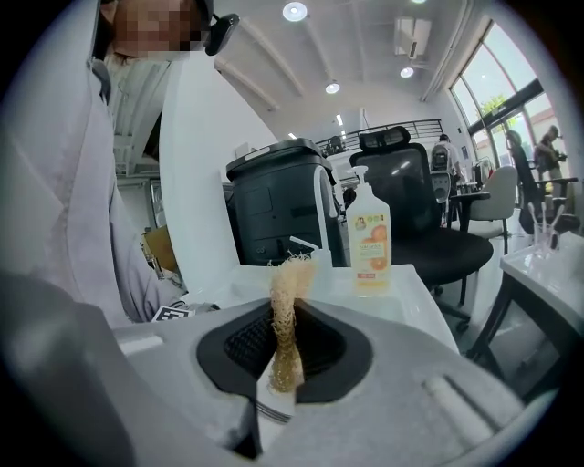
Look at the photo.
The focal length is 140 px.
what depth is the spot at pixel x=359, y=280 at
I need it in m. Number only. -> 0.310
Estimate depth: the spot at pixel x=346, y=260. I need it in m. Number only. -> 0.693
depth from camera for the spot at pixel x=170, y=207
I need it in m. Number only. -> 0.524
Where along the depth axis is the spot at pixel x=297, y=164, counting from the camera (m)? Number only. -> 0.588
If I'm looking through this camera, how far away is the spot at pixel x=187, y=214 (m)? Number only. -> 0.483
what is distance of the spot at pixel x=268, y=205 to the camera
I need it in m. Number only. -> 0.652
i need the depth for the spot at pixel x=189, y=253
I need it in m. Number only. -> 0.515
